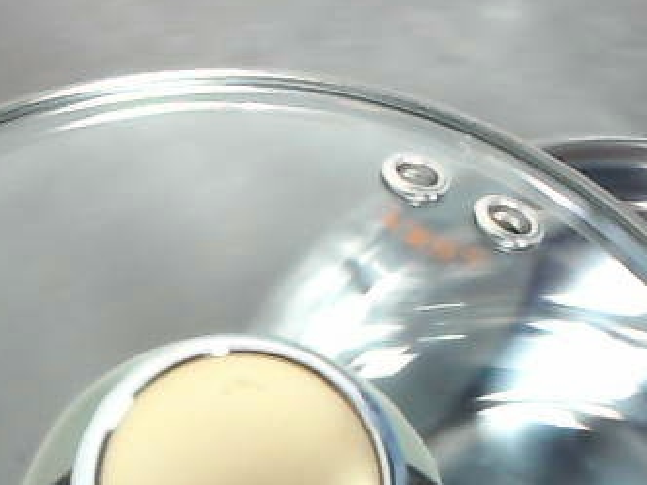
Operator: Give me the range from the camera to the point at 36,45. Use metres. Roughly is fine.
Robot: The estimated depth of the point at 36,45 from the camera is 0.44 m.
Operator: Of the point at 334,59 and the point at 30,454, which has the smaller depth?
Robot: Comparing the point at 334,59 and the point at 30,454, the smaller distance from the camera belongs to the point at 30,454.
Operator: What's the distance to the point at 607,129 from the camera position, in metres? Roughly is fine.
Robot: As far as I can tell, the point at 607,129 is 0.45 m from the camera.
Operator: Could you tell me how far apart the point at 423,131 and the point at 573,67 really are, in metres? Roughly is fine.
Robot: The segment joining the point at 423,131 and the point at 573,67 has a length of 0.30 m.
Operator: Which is farther out, the point at 423,131 or the point at 573,67?
Robot: Between the point at 423,131 and the point at 573,67, the one lying at greater depth is the point at 573,67.
Operator: In this image, is the point at 495,265 over 0.36 m away from the camera? Answer yes or no.
Robot: no
